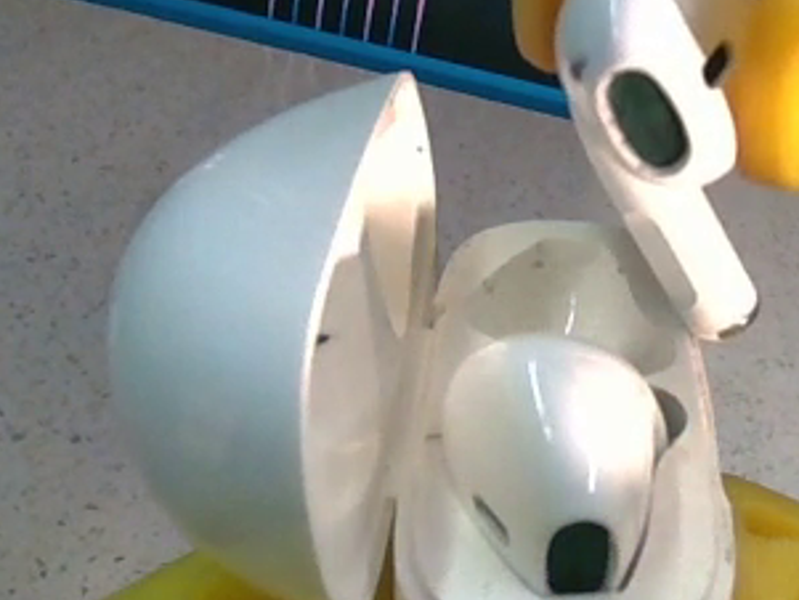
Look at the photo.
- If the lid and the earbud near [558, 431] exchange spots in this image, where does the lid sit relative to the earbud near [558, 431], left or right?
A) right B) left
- A) right
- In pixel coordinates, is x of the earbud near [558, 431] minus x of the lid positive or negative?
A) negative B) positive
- B) positive
